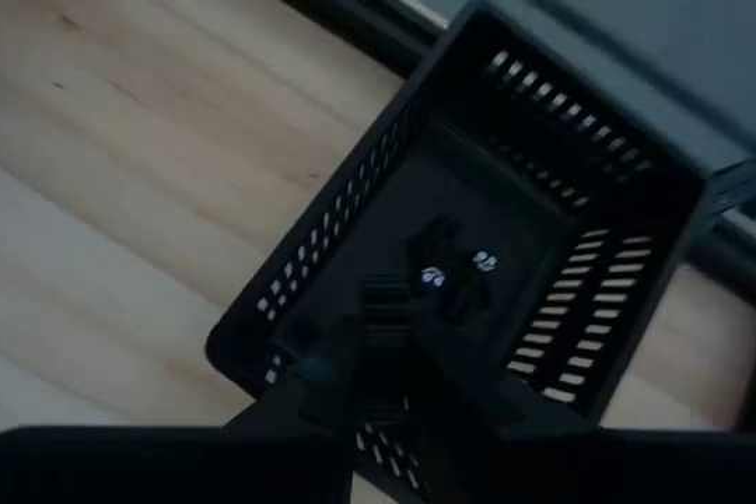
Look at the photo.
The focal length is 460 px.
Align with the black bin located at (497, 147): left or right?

Right.

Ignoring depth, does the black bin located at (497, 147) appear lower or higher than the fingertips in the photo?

Higher.

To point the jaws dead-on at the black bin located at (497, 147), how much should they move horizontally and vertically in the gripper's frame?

Right: 63 millimeters; up: 28 millimeters.

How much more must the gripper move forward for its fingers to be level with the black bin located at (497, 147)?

115 millimeters.

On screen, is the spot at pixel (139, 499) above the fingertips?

No.

